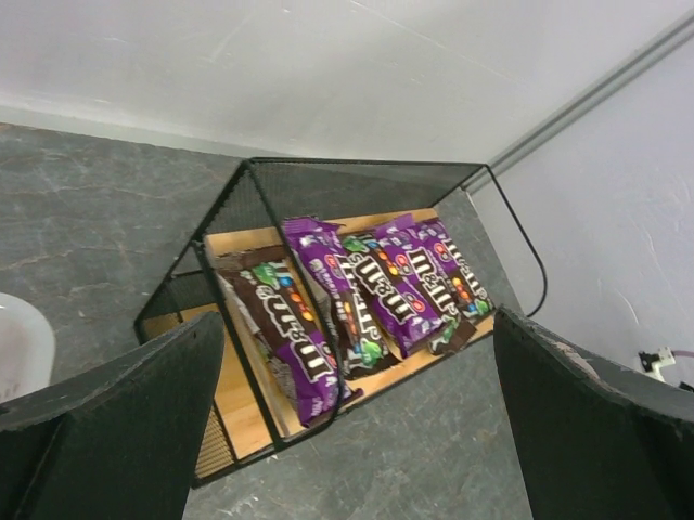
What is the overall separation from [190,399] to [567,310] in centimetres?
86.4

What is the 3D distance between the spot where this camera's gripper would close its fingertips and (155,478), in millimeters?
71

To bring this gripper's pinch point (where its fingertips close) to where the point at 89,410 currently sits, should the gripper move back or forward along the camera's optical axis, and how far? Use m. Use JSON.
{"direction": "back", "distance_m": 0.072}

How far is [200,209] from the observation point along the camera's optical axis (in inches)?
21.54

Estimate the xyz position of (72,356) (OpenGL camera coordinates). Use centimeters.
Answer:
(-23.1, -8.2, -39.9)

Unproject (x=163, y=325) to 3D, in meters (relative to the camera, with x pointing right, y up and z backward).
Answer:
(-0.164, -0.059, -0.422)

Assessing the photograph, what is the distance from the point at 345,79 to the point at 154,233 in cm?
30.7

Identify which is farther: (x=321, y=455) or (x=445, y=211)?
(x=445, y=211)

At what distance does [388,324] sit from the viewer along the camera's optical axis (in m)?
0.375

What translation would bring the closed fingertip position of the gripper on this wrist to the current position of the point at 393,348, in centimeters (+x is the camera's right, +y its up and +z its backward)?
(3.5, -5.3, -23.2)

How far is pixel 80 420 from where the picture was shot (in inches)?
2.92

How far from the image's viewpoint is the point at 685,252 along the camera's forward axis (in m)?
0.715

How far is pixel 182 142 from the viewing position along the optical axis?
1.917 feet

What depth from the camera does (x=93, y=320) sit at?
0.423 meters

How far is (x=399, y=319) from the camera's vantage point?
1.226ft

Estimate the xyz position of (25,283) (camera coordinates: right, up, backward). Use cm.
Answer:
(-27.3, -2.0, -40.4)

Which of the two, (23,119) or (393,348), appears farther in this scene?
(23,119)

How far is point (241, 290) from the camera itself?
1.000 feet

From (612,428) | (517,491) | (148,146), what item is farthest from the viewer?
(517,491)

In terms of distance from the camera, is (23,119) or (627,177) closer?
(23,119)

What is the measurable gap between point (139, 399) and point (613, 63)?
0.902 m

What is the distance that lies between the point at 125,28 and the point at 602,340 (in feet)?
2.741

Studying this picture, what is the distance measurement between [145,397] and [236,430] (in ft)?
1.222

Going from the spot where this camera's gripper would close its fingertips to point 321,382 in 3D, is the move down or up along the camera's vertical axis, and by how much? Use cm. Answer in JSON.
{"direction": "down", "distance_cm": 5.8}

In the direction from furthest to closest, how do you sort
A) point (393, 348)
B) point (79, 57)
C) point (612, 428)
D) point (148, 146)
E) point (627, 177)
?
point (627, 177) → point (148, 146) → point (79, 57) → point (393, 348) → point (612, 428)

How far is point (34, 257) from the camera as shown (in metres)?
0.417

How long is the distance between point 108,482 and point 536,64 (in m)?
0.778
